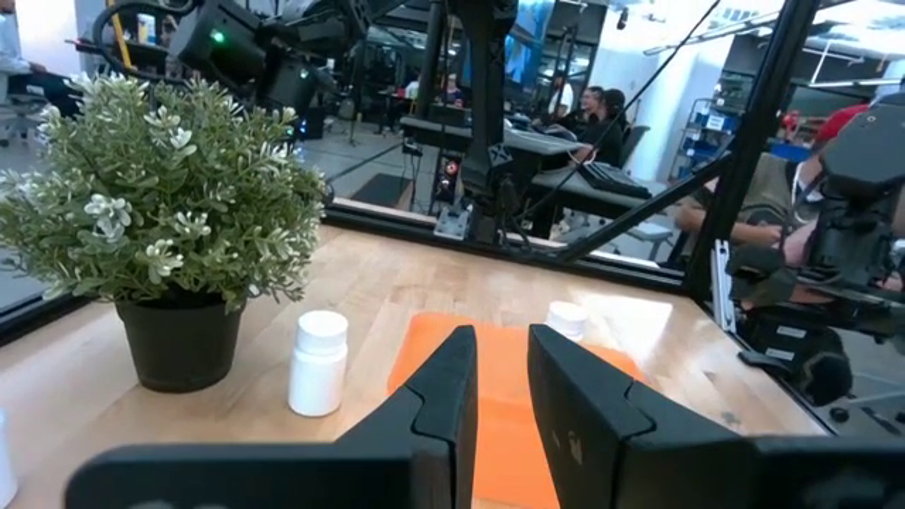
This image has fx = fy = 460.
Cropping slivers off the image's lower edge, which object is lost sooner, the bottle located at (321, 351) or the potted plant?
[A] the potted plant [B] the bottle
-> [B]
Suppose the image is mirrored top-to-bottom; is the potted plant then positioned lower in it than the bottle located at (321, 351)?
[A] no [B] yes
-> [B]
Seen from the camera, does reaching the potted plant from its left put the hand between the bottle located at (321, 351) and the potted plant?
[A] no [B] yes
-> [A]
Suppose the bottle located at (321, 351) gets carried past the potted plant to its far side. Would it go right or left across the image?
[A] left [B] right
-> [A]
